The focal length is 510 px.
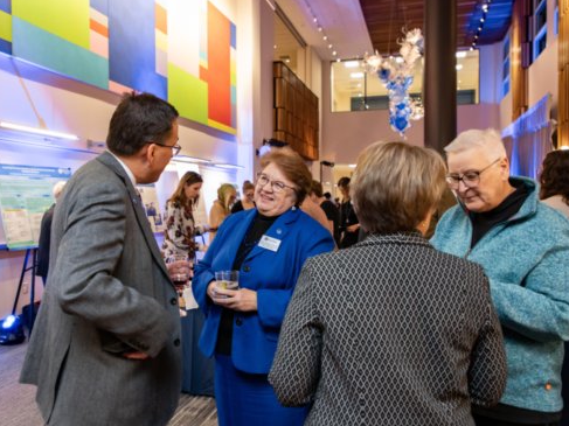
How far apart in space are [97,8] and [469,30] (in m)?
12.6

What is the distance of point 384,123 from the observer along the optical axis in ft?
58.7

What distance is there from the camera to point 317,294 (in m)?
1.09

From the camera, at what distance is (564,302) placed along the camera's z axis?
130cm

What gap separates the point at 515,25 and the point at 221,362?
14126mm

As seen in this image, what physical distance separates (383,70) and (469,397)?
10.0 m

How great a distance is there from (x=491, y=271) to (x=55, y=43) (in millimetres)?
5607

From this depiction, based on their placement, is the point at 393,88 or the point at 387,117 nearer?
the point at 393,88

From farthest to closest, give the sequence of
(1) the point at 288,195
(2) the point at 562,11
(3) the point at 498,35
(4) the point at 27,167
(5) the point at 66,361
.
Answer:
(3) the point at 498,35
(2) the point at 562,11
(4) the point at 27,167
(1) the point at 288,195
(5) the point at 66,361

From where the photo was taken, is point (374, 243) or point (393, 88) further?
point (393, 88)

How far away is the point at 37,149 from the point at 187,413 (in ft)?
12.4

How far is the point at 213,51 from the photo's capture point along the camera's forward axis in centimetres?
978

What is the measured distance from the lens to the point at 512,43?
14.1m

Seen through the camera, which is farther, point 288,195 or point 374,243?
point 288,195

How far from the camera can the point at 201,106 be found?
9229 mm

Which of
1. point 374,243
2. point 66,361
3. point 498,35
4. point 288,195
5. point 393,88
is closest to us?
point 374,243

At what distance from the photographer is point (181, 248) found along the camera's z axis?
4.94 m

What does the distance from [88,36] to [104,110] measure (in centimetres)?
98

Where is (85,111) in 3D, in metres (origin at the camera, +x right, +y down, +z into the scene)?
(-2.52, -1.29, 6.32)

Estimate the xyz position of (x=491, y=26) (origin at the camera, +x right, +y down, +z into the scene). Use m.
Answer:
(6.16, -5.58, 15.25)

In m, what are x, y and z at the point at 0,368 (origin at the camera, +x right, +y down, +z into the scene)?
(-2.36, 1.29, 4.13)

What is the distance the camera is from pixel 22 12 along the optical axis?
16.8 feet

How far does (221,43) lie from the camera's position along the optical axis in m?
10.2
